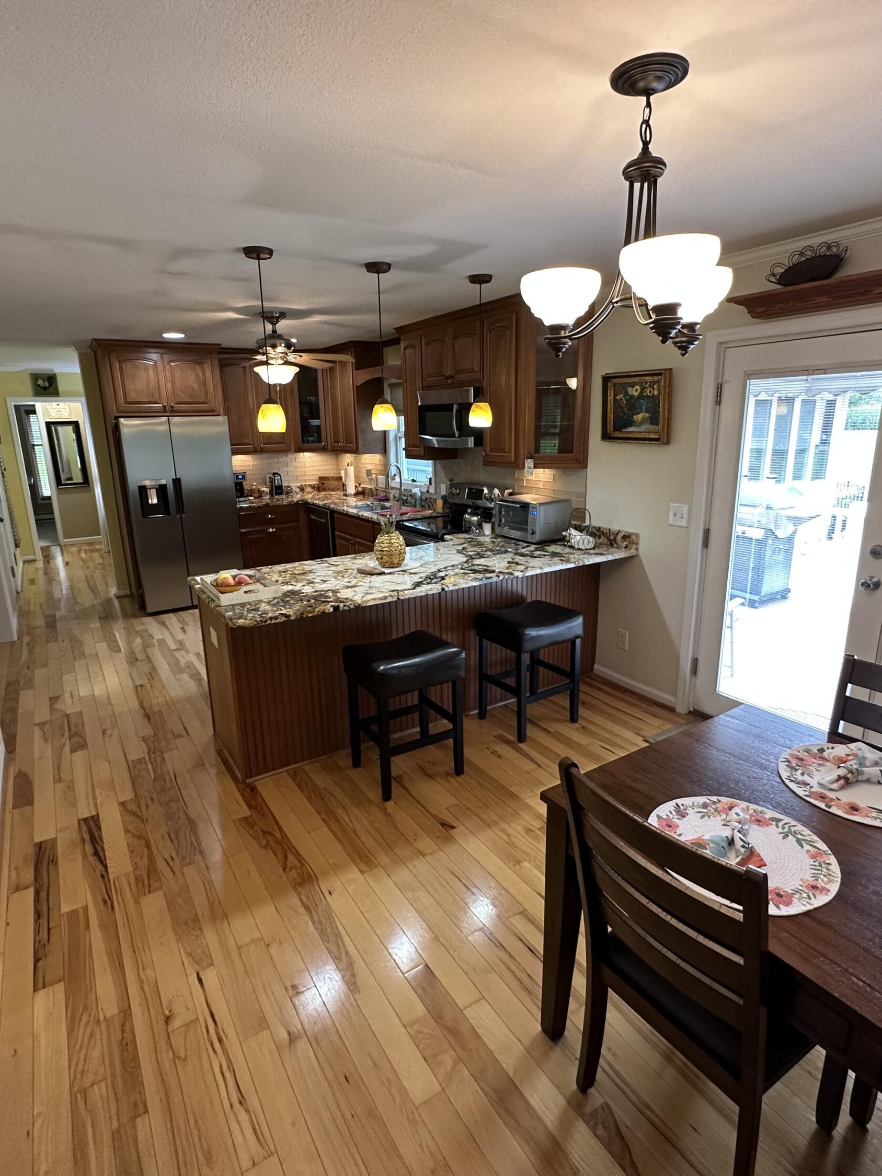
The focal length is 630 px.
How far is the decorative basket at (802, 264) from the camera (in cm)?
271.5
